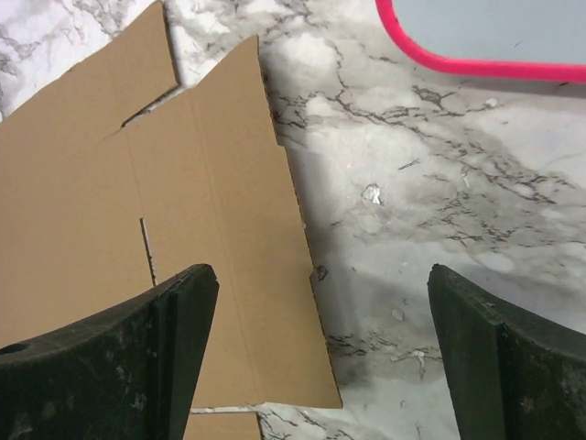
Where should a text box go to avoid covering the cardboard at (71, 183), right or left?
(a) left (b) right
(b) right
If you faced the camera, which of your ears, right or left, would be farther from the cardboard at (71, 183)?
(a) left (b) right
(a) left
